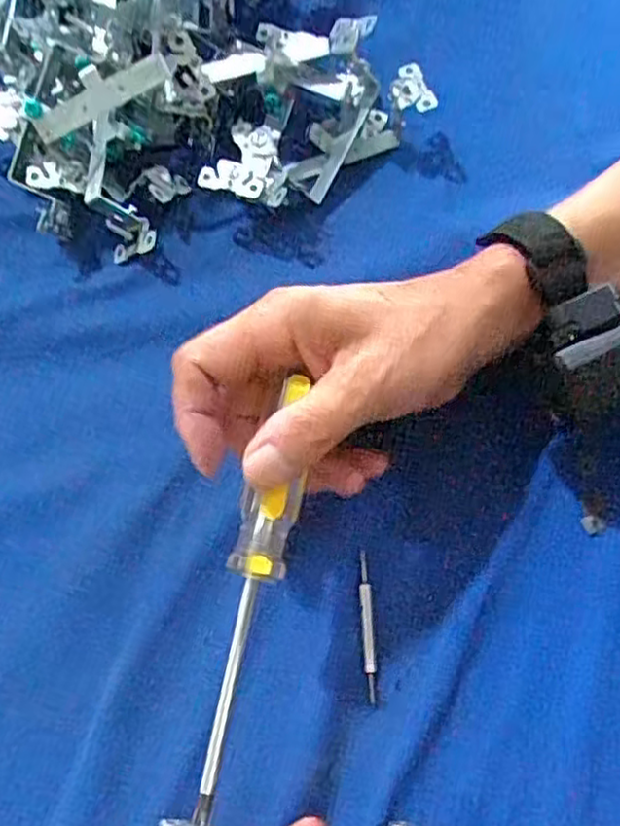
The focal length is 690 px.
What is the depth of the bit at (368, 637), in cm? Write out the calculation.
Edges: (362, 551), (373, 705)
Actual size ≈ 7.2 cm
Size in pixels = √((373 − 362)² + (705 − 551)²) = 154 px
Distance = focal length × actual size ÷ size in pixels = 690 × 7.2 ÷ 154 = 32.3 cm
